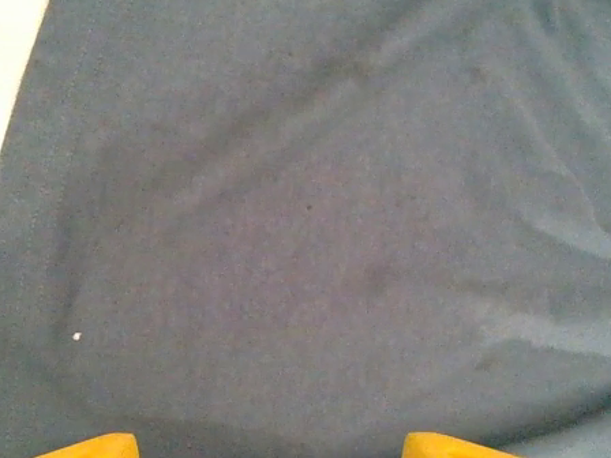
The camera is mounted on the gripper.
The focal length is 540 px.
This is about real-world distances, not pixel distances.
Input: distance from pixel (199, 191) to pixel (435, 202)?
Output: About 10.4 centimetres.
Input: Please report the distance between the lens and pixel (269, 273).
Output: About 20.1 centimetres.
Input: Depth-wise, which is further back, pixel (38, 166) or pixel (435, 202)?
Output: Pixel (435, 202).
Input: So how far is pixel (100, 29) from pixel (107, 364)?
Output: About 11.4 centimetres.
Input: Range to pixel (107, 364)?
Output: About 17.2 centimetres.
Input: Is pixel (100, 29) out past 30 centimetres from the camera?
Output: No.
